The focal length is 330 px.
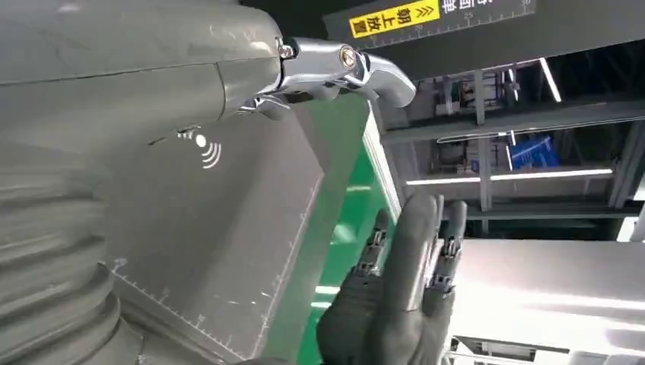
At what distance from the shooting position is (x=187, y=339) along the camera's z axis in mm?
272
